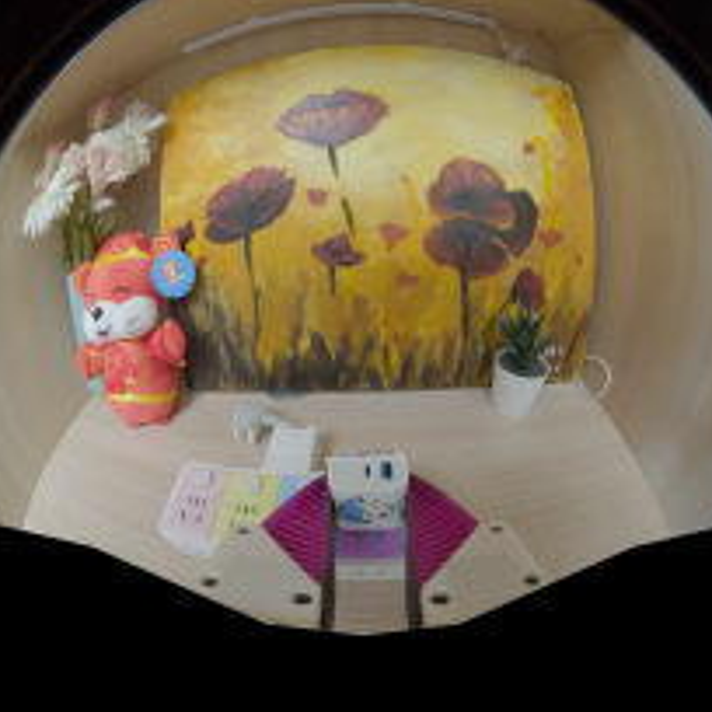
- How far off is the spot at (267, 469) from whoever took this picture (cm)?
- 21.6cm
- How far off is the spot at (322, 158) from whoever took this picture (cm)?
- 24.7cm
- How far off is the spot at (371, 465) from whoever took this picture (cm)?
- 13.5cm
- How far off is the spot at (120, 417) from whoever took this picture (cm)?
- 28.2cm
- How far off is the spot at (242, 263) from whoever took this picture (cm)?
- 28.9cm
